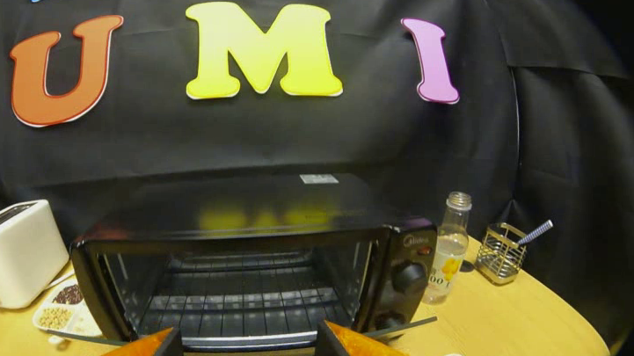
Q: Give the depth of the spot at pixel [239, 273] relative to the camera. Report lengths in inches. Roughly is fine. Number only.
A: 15
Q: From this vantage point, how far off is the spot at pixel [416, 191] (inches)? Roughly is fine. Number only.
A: 29
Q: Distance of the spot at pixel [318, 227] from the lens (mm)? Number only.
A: 235
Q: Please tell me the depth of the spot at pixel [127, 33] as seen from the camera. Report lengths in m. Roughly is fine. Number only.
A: 0.47
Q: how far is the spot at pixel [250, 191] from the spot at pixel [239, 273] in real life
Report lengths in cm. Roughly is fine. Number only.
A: 16
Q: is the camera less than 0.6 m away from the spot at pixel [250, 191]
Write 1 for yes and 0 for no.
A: 1
